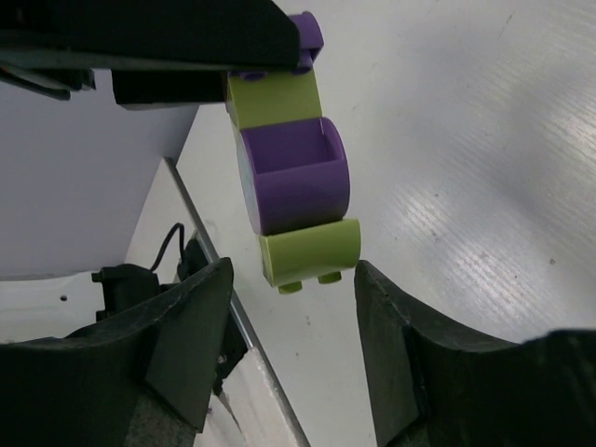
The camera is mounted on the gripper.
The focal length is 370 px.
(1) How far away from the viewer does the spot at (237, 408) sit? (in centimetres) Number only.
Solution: 44.5
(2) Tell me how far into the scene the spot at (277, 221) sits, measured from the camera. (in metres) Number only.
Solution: 0.120
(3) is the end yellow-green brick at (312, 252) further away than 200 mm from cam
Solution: No
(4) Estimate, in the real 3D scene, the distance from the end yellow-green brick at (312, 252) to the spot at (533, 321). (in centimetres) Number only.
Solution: 17.6
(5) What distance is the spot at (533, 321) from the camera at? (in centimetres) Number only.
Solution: 22.1
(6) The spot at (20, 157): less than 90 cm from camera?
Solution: Yes
